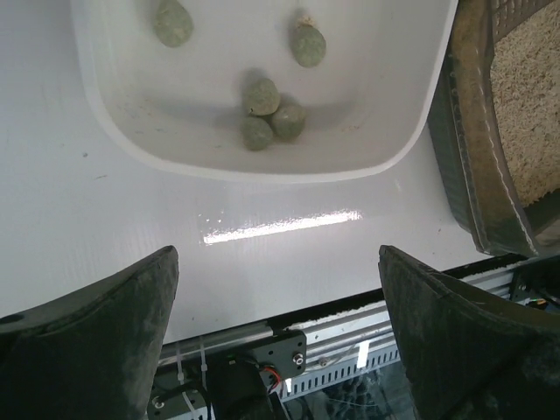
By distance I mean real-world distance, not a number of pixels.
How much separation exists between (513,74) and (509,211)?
0.18 metres

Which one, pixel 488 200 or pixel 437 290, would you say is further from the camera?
pixel 488 200

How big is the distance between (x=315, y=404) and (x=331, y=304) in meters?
0.17

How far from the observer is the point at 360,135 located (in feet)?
1.15

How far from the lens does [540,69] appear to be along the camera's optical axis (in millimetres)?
435

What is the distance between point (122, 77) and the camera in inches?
10.74

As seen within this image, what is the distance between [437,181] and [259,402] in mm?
340

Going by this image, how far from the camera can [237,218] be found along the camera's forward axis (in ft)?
1.17

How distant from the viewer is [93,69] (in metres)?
0.20

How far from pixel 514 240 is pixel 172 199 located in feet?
1.26

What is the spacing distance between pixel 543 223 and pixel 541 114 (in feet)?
0.48

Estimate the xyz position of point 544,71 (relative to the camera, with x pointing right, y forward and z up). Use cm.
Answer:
(34.0, 43.7, 18.1)

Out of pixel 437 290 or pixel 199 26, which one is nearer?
pixel 437 290

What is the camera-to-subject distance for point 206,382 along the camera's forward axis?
0.40 m

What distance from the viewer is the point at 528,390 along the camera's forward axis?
62 mm

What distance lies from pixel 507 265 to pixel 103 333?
2.144 ft

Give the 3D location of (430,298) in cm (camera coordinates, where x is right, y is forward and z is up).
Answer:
(4.3, 9.8, -2.5)

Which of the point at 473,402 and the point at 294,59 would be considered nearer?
the point at 473,402

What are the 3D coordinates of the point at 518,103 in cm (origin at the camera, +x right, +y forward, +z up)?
(30.6, 43.7, 13.9)

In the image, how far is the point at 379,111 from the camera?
13.48 inches

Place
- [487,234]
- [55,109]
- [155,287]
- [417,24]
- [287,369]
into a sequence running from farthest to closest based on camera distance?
[287,369] → [487,234] → [417,24] → [55,109] → [155,287]

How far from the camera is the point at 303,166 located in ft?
0.98

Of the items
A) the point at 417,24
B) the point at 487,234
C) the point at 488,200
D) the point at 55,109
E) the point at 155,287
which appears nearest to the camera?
the point at 155,287
